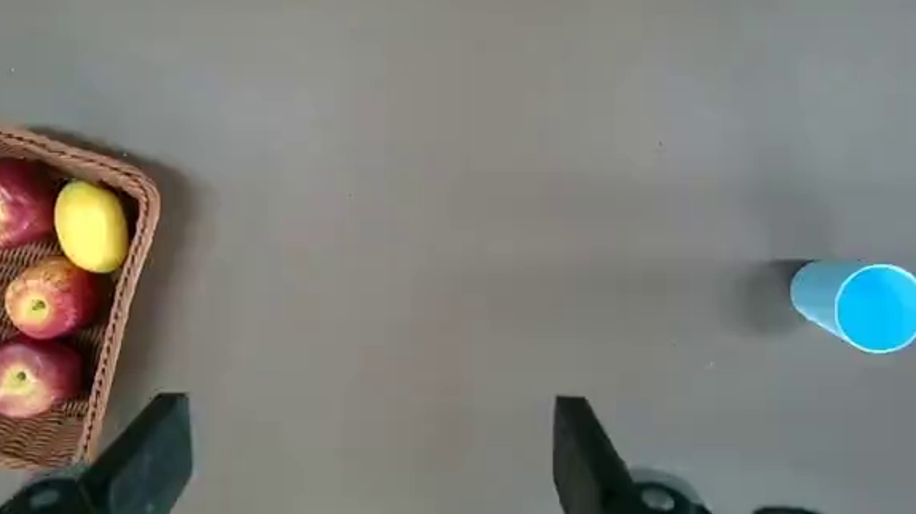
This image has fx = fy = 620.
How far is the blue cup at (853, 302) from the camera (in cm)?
54.3
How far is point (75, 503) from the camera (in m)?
0.097
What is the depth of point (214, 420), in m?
0.615
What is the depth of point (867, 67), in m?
0.587
